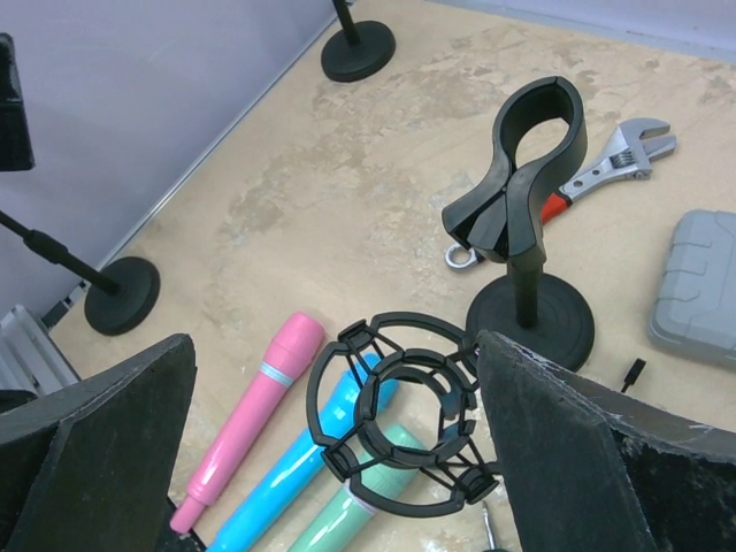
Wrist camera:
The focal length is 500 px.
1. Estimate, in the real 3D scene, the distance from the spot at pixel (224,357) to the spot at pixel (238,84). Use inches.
About 17.8 in apart.
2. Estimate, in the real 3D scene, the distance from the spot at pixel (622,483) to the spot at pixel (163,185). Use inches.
About 30.9 in apart.
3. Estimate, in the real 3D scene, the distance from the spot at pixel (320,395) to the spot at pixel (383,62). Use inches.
About 18.2 in apart.
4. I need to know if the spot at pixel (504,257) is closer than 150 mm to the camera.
No.
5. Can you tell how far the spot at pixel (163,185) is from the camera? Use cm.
Roughly 75.4 cm from the viewpoint.
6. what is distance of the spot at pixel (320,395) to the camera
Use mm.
492 mm, roughly.
